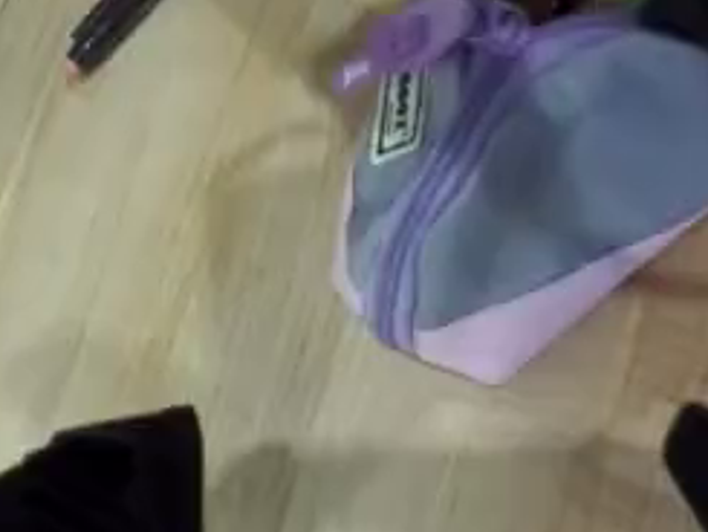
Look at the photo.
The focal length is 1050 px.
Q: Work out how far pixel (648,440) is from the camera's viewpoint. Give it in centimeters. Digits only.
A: 34.1
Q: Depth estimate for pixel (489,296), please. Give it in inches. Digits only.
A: 12.4
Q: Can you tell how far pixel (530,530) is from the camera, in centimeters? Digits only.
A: 33.7
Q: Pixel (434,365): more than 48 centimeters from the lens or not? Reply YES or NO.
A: NO
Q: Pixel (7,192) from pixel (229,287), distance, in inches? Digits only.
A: 3.9
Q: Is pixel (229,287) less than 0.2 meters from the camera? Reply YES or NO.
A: NO
